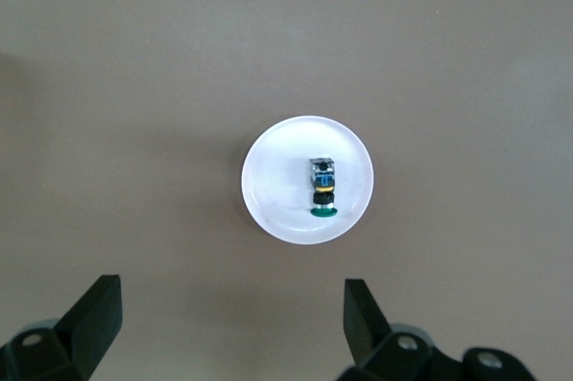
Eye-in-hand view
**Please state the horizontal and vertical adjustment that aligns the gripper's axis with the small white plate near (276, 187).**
37 millimetres right and 40 millimetres down.

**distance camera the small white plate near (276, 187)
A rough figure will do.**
552 millimetres.

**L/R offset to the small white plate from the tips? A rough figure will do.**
37 millimetres right.

